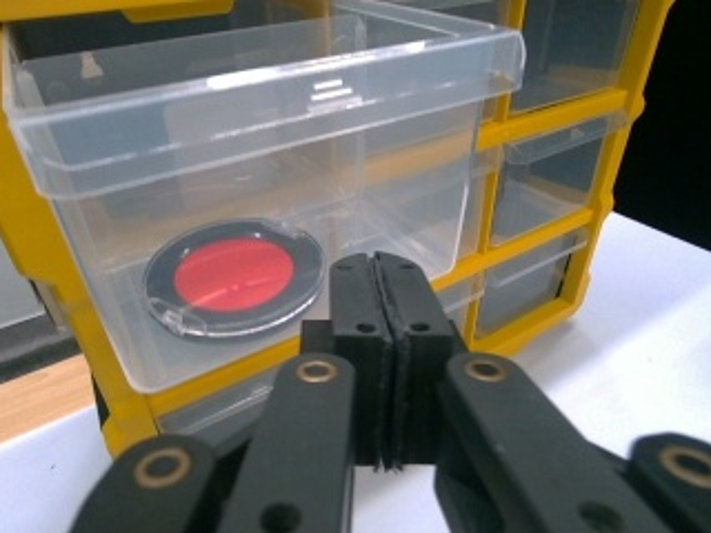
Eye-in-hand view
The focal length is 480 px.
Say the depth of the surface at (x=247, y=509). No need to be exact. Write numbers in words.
Five centimetres
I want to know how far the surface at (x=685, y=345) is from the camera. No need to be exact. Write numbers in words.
Forty-four centimetres
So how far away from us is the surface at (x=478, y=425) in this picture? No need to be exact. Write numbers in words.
Six centimetres
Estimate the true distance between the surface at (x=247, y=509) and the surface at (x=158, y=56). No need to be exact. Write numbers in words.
Seventeen centimetres
